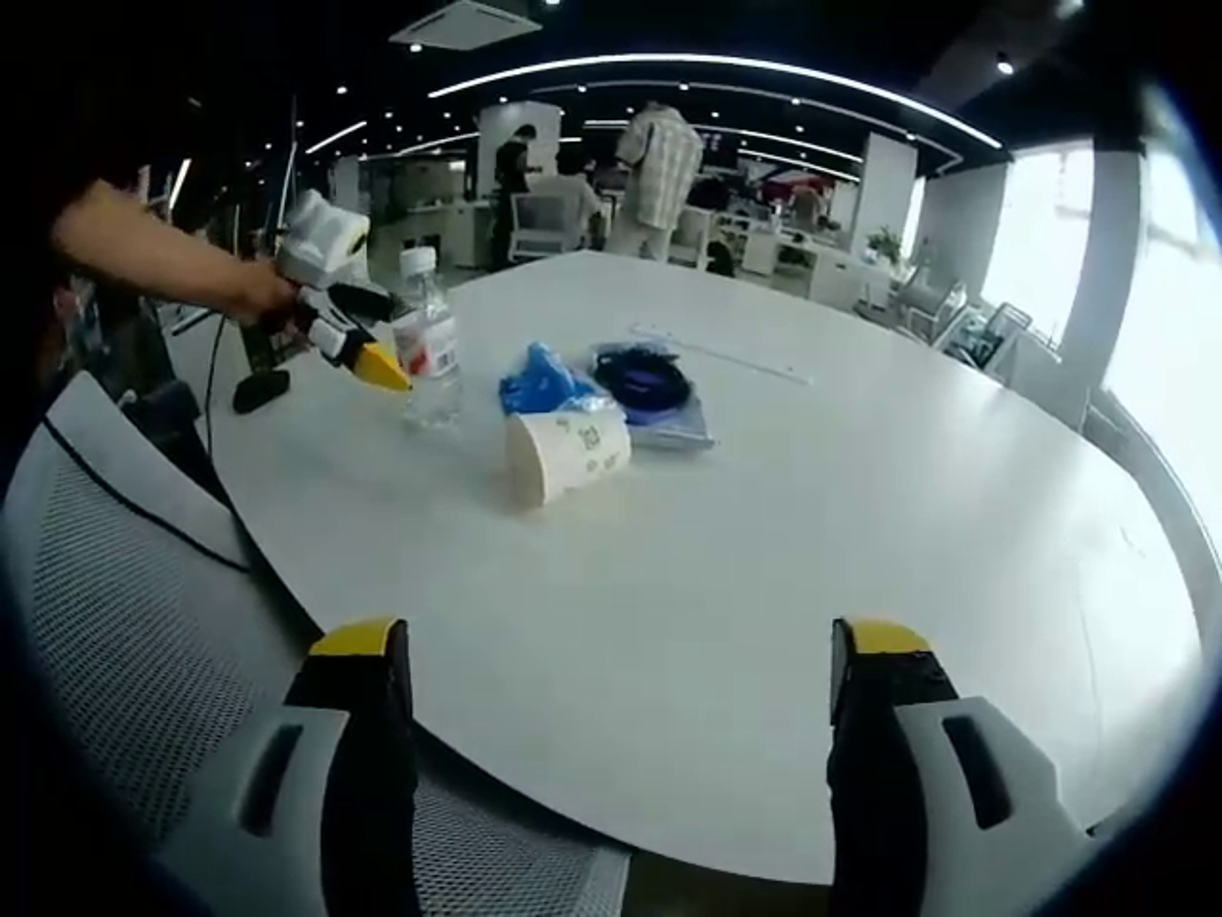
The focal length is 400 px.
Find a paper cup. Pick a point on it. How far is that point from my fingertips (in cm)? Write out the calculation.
Where the fingertips would meet: pixel (650, 617), depth ~ 12.8 cm
Paper cup: pixel (562, 449), depth ~ 29.0 cm
Ahead = object depth - fingertip depth = 29.0 - 12.8 = 16.2 cm
Right of the fingertips ~ -5.0 cm
Down from the fingertips ~ -5.7 cm
Straight-line distance = sqrt(ahead**2 + right**2 + down**2) = sqrt(16.2**2 + (-5.0)**2 + (-5.7)**2) = 17.9 cm
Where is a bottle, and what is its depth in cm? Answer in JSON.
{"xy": [426, 329], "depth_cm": 30.6}
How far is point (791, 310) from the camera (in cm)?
85.8
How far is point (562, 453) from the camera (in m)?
0.289
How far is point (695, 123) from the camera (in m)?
4.431
